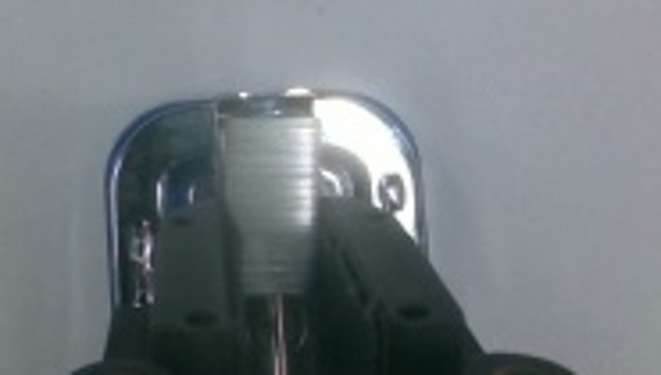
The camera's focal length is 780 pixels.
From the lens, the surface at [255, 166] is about 95 mm away.
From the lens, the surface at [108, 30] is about 148 mm away.
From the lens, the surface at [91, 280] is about 142 mm away.
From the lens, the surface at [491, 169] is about 151 mm away.
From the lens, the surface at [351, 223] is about 93 mm away.
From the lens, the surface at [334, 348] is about 88 mm away.
